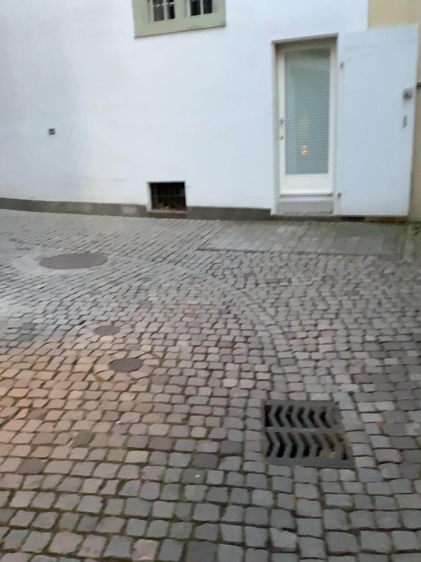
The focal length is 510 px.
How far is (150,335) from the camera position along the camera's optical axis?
139 inches

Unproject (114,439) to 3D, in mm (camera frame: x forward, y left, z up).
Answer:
(2374, 448, -739)

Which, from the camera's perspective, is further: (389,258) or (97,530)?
(389,258)

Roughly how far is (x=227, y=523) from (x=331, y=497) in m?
0.44

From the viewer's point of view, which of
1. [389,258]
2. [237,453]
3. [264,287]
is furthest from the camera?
[389,258]

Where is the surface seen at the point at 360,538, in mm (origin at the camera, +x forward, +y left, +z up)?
(1774, -524, -898)

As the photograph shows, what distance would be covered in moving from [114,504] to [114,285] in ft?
9.18

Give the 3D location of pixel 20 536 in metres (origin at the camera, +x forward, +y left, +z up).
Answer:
(1.81, 0.68, -0.91)

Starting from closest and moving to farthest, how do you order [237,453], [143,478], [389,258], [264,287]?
[143,478] → [237,453] → [264,287] → [389,258]

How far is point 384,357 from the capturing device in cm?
310

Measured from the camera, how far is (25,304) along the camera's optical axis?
14.1ft

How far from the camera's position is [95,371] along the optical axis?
3034mm

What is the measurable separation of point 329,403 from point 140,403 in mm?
995

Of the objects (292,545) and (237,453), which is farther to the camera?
(237,453)

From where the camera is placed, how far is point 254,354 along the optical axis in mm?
3248

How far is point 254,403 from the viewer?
2.72m

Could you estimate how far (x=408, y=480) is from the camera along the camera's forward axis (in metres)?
2.07

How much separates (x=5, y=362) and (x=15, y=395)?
48 cm

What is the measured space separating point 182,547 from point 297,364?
157 cm

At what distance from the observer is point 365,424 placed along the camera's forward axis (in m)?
2.47

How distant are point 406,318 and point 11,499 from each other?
2.72m

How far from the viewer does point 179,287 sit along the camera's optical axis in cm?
447
